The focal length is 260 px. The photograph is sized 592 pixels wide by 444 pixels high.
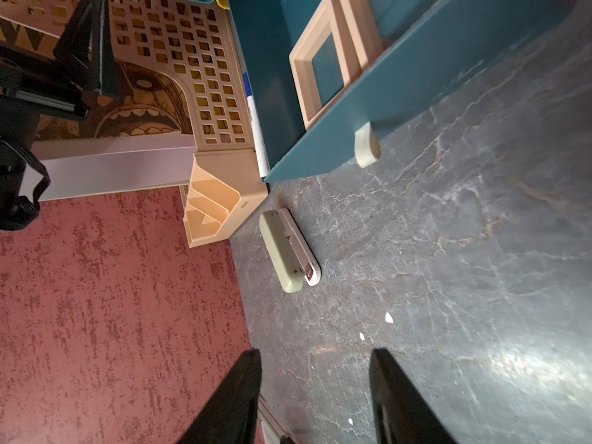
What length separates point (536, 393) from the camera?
12.9 cm

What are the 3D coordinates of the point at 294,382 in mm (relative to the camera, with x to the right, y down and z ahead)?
(-1, 249, 437)

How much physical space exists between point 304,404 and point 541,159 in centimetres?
42.8

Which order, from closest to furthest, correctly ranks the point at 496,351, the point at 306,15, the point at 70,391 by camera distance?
the point at 496,351 → the point at 306,15 → the point at 70,391

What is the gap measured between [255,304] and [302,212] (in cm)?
32.1

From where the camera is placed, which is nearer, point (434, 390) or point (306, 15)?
point (434, 390)

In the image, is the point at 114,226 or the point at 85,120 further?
the point at 114,226

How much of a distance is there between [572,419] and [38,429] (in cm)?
79.9

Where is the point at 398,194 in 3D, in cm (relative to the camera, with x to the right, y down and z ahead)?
(7.5, -1.9, 18.6)

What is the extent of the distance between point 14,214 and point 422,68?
34.5cm

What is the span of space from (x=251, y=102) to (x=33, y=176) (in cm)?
24.8

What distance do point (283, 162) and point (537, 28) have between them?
0.14 meters

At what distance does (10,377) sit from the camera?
52.7 centimetres

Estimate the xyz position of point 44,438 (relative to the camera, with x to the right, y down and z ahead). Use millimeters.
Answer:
(-481, 388, 532)

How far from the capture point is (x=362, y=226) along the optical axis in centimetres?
22.6

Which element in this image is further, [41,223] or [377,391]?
[41,223]

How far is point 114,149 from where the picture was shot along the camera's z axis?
0.33 m

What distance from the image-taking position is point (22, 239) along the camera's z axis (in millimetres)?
567

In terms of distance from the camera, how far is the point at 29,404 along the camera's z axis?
53.1cm

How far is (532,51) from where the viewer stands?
0.353 ft

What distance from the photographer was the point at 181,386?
0.64m

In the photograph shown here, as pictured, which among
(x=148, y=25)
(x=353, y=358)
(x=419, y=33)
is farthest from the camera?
(x=148, y=25)

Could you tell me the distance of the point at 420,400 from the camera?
0.07 m
